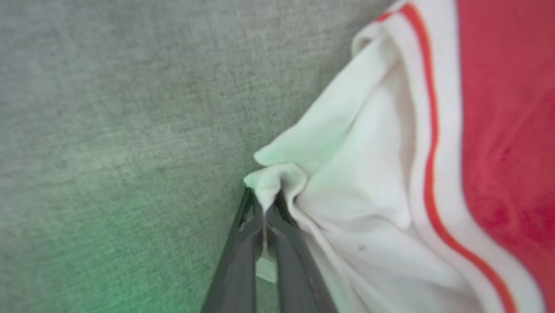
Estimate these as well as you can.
[request] Is the distance from the camera to the white sleeve near (367, 178) greater than the distance to pixel (86, 13)?
1) Yes
2) No
[reply] 1
[request] Range to pixel (0, 124)?
1) 102 mm
2) 19 mm
3) 33 mm
4) 58 mm
[reply] 4
[request] In this photo, does pixel (0, 126) lie less than 100 mm from the point the shot was taken from?
1) No
2) Yes
[reply] 2
[request] what depth is pixel (372, 216) at
1) 94 mm
2) 176 mm
[reply] 1
